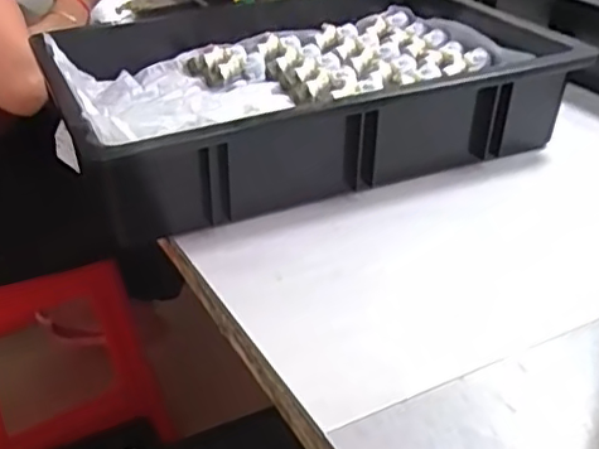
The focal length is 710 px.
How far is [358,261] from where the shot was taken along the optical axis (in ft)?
1.76

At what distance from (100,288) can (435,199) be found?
0.81 meters

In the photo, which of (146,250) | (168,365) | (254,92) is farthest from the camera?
(168,365)

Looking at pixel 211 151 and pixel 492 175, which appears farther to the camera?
pixel 492 175

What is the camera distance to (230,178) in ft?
1.81

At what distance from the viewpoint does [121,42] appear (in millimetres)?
725

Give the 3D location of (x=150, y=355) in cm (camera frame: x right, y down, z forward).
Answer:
(-29.0, 25.4, 136.1)

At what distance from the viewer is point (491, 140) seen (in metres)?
0.64

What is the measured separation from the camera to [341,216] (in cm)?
58.7

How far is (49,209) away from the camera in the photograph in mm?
983

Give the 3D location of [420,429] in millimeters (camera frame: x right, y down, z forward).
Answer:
(67, 114, 403)

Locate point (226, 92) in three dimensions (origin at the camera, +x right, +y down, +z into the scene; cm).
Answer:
(-7.5, -13.4, 72.6)

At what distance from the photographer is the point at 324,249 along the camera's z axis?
0.55m

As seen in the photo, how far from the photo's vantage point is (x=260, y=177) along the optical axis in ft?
1.86

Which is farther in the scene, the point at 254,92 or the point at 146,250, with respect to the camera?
the point at 146,250

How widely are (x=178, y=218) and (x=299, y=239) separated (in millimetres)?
96

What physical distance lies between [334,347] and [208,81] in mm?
378

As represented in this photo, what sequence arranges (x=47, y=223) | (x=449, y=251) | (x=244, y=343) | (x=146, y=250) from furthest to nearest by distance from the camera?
(x=146, y=250) → (x=47, y=223) → (x=449, y=251) → (x=244, y=343)

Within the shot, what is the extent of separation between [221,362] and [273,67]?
30.21 inches

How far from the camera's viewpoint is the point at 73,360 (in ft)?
4.25

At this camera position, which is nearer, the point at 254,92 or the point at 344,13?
the point at 254,92

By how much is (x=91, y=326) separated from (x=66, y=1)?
635 mm

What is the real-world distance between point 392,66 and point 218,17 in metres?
0.19
